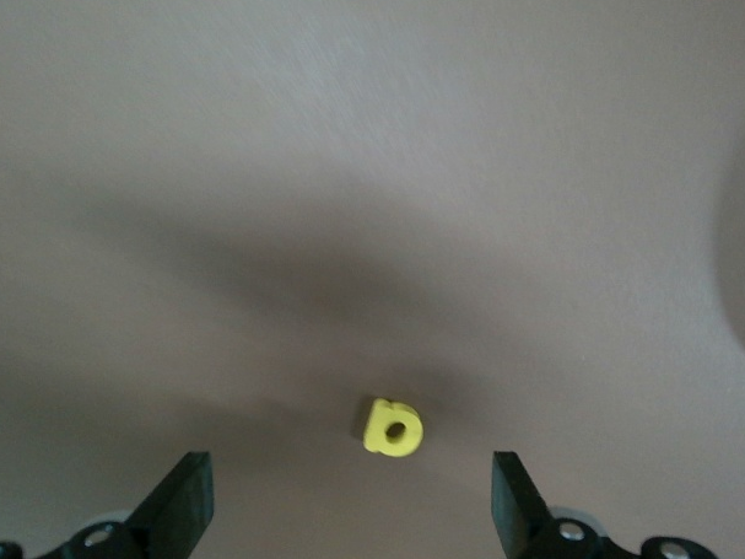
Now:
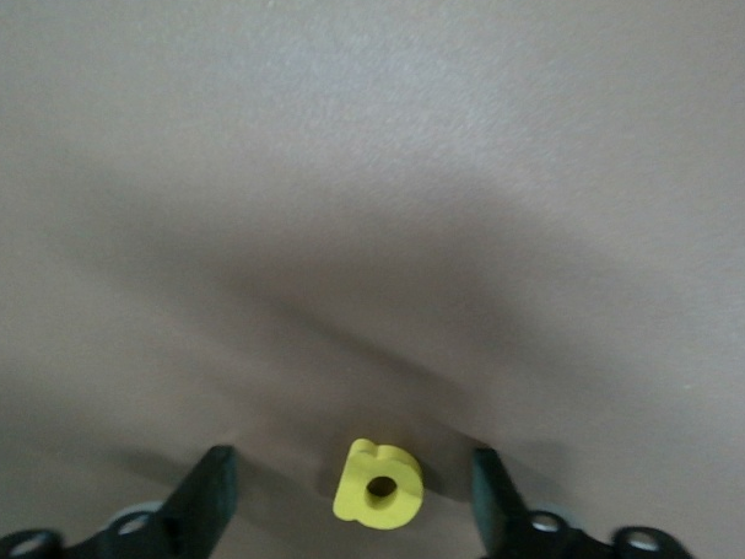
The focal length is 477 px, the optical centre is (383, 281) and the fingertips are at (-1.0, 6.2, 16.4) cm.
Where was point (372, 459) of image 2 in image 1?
[388, 411]
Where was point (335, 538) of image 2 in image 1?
[365, 463]
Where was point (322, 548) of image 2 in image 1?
[355, 471]
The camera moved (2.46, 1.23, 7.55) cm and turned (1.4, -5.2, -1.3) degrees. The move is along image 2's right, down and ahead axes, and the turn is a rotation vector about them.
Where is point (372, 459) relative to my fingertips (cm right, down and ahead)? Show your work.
In image 1: (388, 411)
Lens distortion: small
Without the rotation = (388, 411) rotated by (-1.4, 5.2, 1.3) degrees = (429, 425)
Shift in x = 429 - 372 = 57 px
Pixels from centre = 429 - 383 = 46 px
Depth = (focal length * move right - pixels from centre * move ahead) / shift = (477 * 2.46 - 46 * 7.55) / 57 = (1173.42 - 347.3) / 57 = 826.12 / 57 = 14.5 cm
Right of the camera = (x - centre x) * depth / focal length = (372 - 383) * 14.5 / 477 = -0.3 cm
Down from the camera = (y - centre y) * depth / focal length = (459 - 281) * 14.5 / 477 = 5.4 cm
From the fingertips = (right, down, depth) - fingertips = (-0.3, 5.4, 14.5) - (-1.0, 6.2, 16.4) = (0.7, -0.8, -1.9) cm
Would the fingertips close on that exact spot? maybe
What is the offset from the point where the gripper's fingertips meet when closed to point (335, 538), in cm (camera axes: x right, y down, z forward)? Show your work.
In image 1: (365, 463)
Lens distortion: small
Without the rotation = (365, 463) rotated by (-1.4, 5.2, 1.3) degrees = (404, 477)
Shift in x = 404 - 335 = 69 px
Pixels from centre = 404 - 383 = 21 px
Depth = (focal length * move right - pixels from centre * move ahead) / shift = (477 * 2.46 - 21 * 7.55) / 69 = (1173.42 - 158.55) / 69 = 1014.87 / 69 = 14.7 cm
Right of the camera = (x - centre x) * depth / focal length = (335 - 383) * 14.7 / 477 = -1.5 cm
Down from the camera = (y - centre y) * depth / focal length = (538 - 281) * 14.7 / 477 = 7.9 cm
From the fingertips = (right, down, depth) - fingertips = (-1.5, 7.9, 14.7) - (-1.0, 6.2, 16.4) = (-0.5, 1.7, -1.7) cm
Would the fingertips close on that exact spot? maybe
